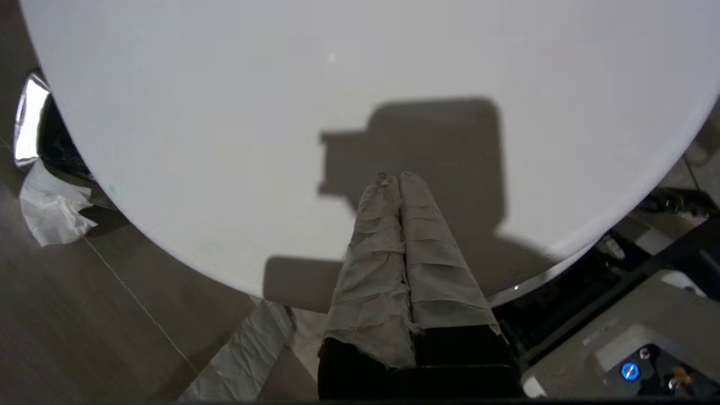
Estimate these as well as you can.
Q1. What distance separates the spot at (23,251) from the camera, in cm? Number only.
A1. 50.0

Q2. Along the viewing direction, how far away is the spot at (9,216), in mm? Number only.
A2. 509

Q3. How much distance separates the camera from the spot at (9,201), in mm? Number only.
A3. 522

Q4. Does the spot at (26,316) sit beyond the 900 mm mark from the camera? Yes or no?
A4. No

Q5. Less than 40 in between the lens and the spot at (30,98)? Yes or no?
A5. Yes

